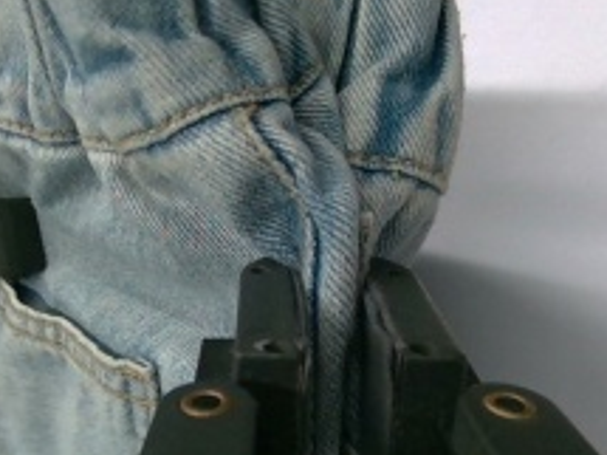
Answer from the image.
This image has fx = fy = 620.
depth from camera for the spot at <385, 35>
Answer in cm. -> Roughly 9.7 cm.
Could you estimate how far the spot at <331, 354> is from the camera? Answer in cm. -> Close to 8.6 cm.
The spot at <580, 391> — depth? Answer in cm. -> The spot at <580, 391> sits about 14.0 cm away.
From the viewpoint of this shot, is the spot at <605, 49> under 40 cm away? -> yes
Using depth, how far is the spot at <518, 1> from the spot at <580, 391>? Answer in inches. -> roughly 6.1 in
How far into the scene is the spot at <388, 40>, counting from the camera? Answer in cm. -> The depth is 9.7 cm.
